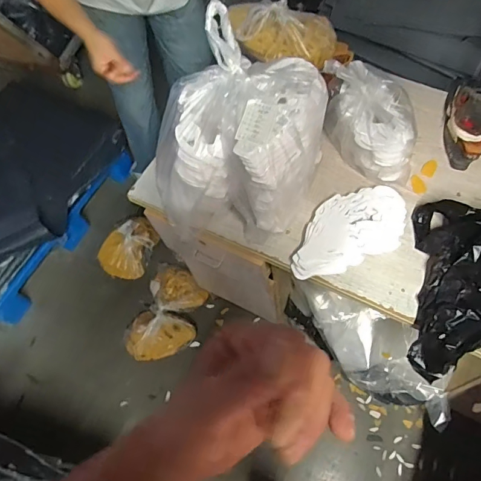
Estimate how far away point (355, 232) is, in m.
0.80
